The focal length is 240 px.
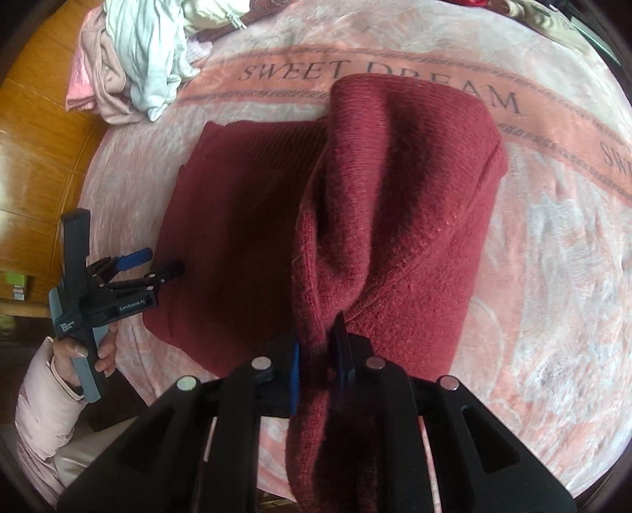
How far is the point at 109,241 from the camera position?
36.4 cm

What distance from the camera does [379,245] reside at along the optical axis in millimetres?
131

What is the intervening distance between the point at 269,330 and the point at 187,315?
10.9 cm

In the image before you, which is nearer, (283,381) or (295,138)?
(283,381)

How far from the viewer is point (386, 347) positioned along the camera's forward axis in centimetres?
13.0

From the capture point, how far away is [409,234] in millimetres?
126

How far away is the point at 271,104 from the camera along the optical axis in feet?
0.892

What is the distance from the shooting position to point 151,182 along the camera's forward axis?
0.332 m

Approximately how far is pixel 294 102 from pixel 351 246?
0.243 meters

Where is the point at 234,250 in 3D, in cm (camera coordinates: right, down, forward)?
(-7.9, -0.8, 22.0)

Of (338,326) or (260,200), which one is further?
(260,200)

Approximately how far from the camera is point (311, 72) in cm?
26.4

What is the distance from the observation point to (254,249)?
213mm

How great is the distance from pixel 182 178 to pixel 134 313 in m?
0.167

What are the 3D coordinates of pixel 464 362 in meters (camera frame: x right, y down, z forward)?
(0.128, 0.091, 0.169)

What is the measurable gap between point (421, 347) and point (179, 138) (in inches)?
17.46

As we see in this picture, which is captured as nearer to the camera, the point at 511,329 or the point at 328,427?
the point at 328,427

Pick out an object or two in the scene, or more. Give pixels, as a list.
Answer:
- wooden floor [36, 166]
